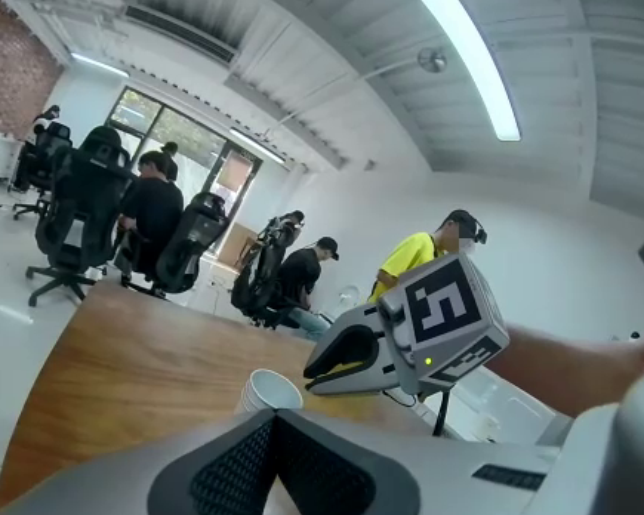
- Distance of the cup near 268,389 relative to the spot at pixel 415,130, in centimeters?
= 289.0
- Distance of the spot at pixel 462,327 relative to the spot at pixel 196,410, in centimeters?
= 34.2
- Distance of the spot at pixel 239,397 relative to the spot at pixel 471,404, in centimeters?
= 137.4
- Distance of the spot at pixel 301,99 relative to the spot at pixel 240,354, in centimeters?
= 344.5
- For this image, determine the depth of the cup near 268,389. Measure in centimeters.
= 27.2
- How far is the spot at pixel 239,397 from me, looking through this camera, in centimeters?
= 32.5
